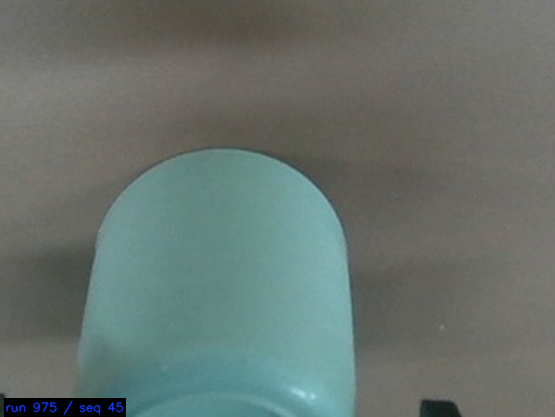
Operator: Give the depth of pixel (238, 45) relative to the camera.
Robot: I'd say 18.2 cm.
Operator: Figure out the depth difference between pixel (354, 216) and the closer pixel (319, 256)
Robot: 3.6 cm more distance.
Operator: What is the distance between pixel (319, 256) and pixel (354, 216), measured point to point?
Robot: ~3.9 cm
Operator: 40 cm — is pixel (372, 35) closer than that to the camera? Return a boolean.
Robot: True
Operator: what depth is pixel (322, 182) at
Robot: Roughly 20.0 cm.
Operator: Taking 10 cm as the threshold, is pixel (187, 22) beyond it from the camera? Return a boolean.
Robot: True
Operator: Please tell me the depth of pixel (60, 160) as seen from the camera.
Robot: It's roughly 19.3 cm from the lens.
